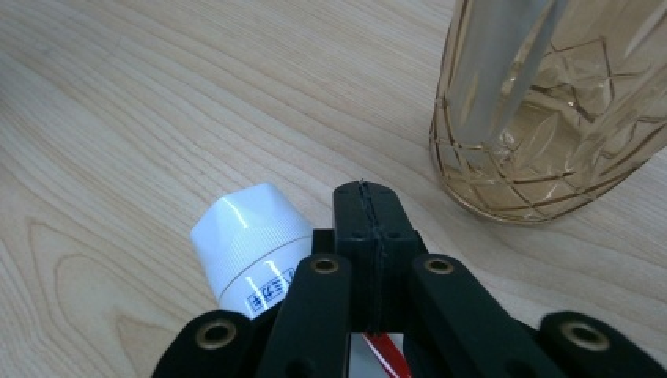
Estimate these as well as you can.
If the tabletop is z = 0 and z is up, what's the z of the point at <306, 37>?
About 0.0cm.
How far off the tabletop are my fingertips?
About 2.9cm.
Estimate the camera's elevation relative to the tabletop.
About 13.0cm.
